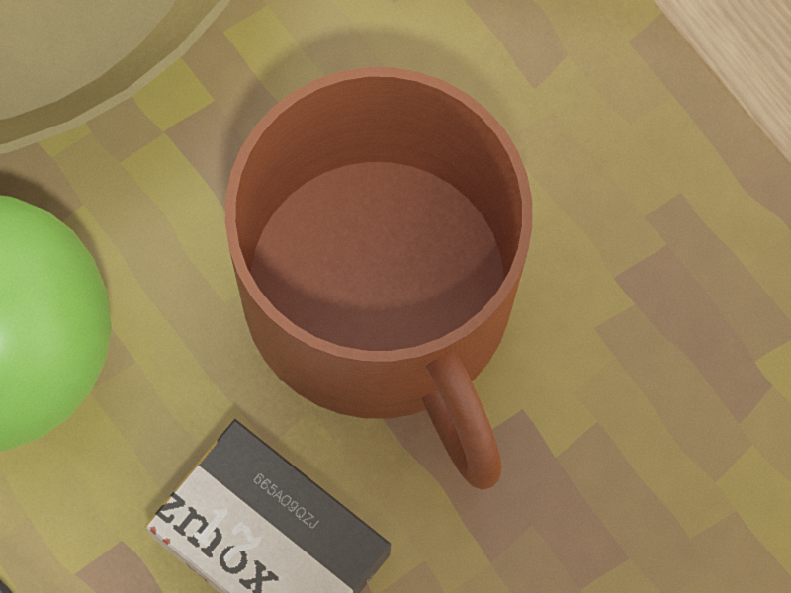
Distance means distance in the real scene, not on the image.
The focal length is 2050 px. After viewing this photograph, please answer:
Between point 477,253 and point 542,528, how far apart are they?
3.60 inches

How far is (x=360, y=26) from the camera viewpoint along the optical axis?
0.692 metres

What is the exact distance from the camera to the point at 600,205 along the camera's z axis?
0.677 m

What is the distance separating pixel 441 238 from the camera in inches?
26.35

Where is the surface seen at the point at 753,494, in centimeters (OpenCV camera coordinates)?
(11.4, 6.3, 65.3)

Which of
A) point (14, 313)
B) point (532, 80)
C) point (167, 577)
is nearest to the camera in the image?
point (14, 313)

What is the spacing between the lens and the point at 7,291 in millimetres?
593

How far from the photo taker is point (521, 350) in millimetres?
664

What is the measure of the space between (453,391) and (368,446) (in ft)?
0.253

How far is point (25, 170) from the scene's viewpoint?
0.677 metres

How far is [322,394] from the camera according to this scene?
2.095 ft

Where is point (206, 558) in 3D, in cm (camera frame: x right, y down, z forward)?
(-5.7, 7.9, 61.6)

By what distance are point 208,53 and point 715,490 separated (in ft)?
0.725

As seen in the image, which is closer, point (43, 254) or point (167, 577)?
point (43, 254)

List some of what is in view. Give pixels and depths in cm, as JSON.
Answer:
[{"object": "mug", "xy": [383, 249], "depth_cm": 66.8}]

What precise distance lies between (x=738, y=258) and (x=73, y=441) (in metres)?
0.224

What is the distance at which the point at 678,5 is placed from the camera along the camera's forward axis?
1403 millimetres

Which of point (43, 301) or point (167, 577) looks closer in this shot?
point (43, 301)
